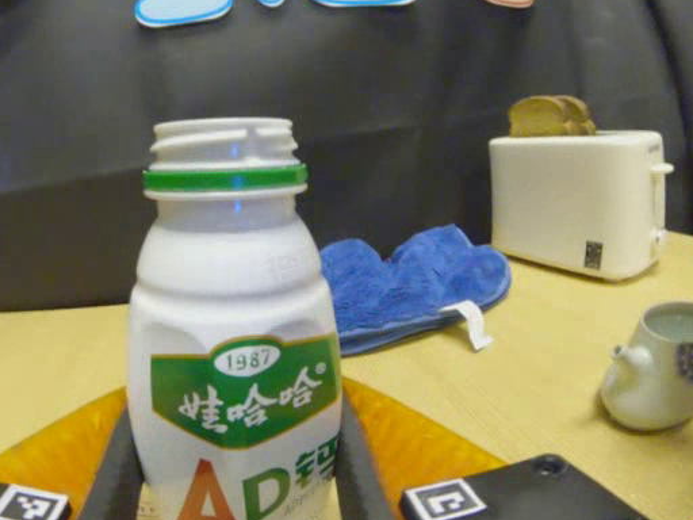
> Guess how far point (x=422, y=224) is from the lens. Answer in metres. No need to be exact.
0.58 metres.
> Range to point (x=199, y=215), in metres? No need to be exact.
Roughly 0.08 metres from the viewpoint.
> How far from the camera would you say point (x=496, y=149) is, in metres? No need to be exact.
Point (x=496, y=149) sits about 0.53 metres away.
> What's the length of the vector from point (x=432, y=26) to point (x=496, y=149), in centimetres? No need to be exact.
Around 21 centimetres, point to point.
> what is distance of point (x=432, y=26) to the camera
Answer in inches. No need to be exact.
Maybe 20 inches.
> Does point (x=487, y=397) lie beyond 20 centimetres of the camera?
yes
